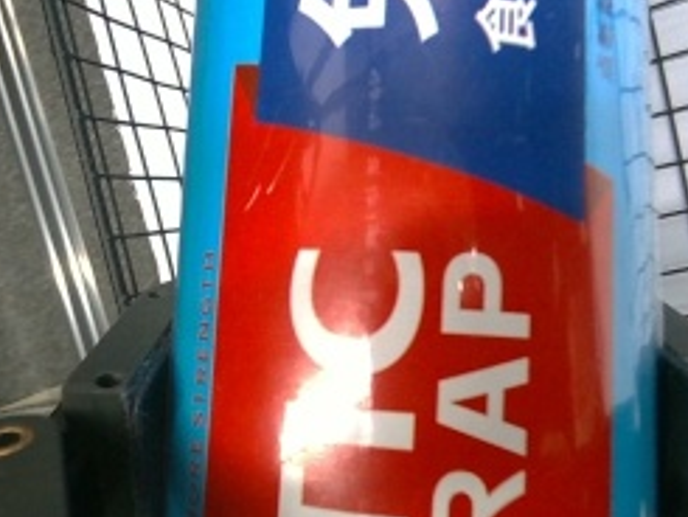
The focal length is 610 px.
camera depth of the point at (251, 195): 0.06 meters.
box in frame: True.
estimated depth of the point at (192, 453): 0.07 meters.
